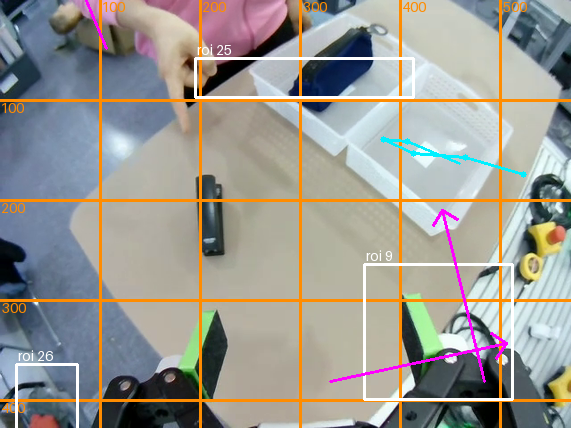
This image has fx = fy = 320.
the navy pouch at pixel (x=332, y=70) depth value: 54.3 cm
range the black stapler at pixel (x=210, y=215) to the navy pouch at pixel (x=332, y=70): 33.8 cm
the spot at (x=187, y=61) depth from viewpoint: 45.9 cm
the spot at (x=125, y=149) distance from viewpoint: 161.2 cm
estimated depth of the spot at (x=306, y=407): 41.3 cm
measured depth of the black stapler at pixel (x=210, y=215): 46.0 cm
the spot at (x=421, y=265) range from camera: 48.9 cm
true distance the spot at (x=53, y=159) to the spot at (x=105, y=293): 95.8 cm
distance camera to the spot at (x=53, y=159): 159.6 cm
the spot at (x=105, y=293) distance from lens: 132.7 cm
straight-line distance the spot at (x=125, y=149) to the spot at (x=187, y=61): 137.5 cm
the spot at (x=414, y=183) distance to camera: 53.6 cm
